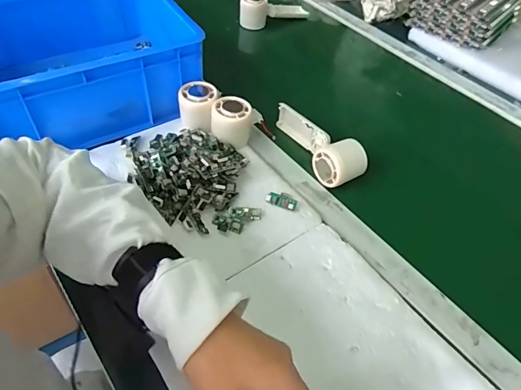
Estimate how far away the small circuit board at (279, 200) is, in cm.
51.1
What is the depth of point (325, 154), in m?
0.571
